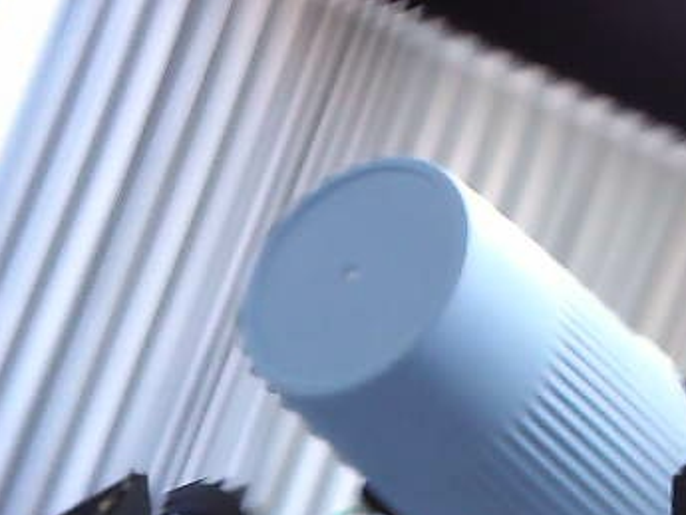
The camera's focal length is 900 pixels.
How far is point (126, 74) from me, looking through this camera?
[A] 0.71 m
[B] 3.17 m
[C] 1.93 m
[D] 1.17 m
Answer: B
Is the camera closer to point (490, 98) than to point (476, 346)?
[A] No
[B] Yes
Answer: A
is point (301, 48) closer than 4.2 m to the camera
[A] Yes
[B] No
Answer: A
